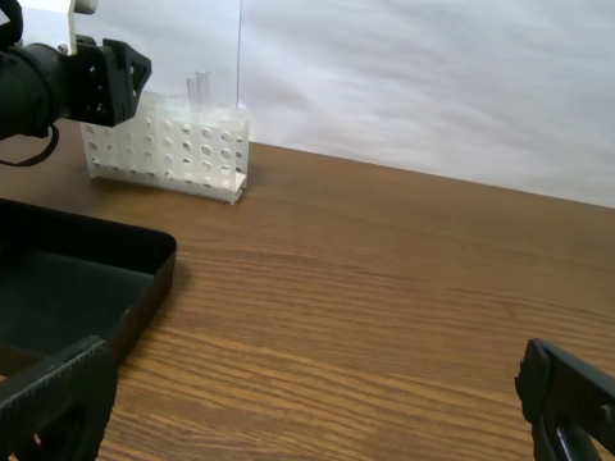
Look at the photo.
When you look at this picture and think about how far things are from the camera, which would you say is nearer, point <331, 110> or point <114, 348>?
point <114, 348>
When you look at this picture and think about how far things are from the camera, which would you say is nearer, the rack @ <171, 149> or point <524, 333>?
point <524, 333>
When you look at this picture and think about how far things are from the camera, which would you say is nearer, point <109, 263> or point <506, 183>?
point <109, 263>
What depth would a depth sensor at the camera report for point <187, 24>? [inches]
22.3
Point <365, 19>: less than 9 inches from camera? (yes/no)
no
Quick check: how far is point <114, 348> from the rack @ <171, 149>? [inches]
10.3
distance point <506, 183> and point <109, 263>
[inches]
21.2
